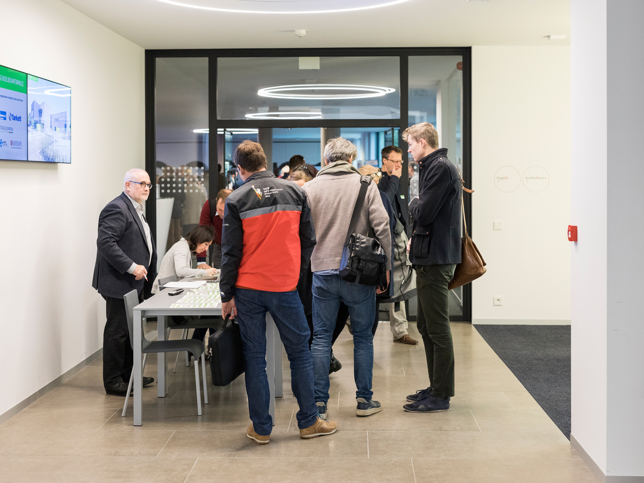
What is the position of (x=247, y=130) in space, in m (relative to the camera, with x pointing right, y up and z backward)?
(-0.84, 1.25, -6.70)

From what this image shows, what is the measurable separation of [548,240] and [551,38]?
2.11m

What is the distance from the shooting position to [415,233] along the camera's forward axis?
3.67m

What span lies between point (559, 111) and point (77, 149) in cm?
485

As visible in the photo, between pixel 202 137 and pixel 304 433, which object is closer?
pixel 304 433

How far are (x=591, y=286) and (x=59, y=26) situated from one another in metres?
4.25

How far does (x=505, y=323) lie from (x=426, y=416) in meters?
3.11

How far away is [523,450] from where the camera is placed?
3.24 m

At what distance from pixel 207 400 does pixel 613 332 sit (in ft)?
8.57

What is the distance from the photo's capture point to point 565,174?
21.0ft

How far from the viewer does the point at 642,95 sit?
8.79 ft

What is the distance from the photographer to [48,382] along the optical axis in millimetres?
4402

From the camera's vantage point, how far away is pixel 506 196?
6.46 m

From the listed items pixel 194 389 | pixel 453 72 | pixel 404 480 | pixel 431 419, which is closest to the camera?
pixel 404 480

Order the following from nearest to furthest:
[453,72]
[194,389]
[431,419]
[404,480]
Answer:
[404,480], [431,419], [194,389], [453,72]

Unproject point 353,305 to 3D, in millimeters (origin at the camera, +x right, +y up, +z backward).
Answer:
(192, -386, -3578)

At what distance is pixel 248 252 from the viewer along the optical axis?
3.14 metres

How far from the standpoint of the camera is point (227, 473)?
298 cm

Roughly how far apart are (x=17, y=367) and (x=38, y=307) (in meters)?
0.47

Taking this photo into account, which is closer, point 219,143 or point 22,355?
point 22,355

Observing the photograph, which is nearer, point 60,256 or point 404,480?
point 404,480

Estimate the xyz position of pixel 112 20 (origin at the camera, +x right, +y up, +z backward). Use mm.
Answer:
(-1890, 1994, -5381)

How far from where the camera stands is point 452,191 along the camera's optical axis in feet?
11.8
